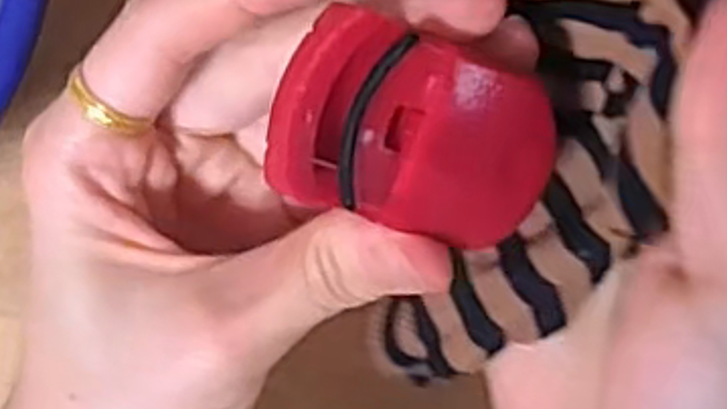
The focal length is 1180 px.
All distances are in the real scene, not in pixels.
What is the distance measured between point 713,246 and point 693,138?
2.0 centimetres

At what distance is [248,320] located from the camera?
0.238 m

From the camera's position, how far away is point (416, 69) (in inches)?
8.49

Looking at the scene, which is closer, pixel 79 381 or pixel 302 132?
pixel 302 132

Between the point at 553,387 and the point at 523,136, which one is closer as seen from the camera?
the point at 523,136

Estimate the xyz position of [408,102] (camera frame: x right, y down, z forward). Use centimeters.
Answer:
(0.8, -1.9, 21.7)

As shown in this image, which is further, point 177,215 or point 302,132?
point 177,215

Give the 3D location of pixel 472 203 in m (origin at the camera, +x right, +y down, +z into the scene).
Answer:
(0.021, 0.000, 0.227)

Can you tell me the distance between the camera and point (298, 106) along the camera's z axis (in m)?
0.210

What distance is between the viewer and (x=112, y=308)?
0.807ft

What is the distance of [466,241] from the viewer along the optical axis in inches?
8.99

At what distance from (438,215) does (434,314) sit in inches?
1.65

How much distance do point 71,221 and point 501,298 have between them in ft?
0.298

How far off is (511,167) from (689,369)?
0.049 metres

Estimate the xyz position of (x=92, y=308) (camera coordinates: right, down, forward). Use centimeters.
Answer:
(-5.7, 2.2, 24.7)

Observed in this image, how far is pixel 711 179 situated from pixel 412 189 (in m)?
0.054

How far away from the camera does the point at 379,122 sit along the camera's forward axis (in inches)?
8.48

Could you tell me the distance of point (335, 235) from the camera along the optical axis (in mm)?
233

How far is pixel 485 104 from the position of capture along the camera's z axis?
22.2 centimetres

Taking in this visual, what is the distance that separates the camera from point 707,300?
0.216 meters
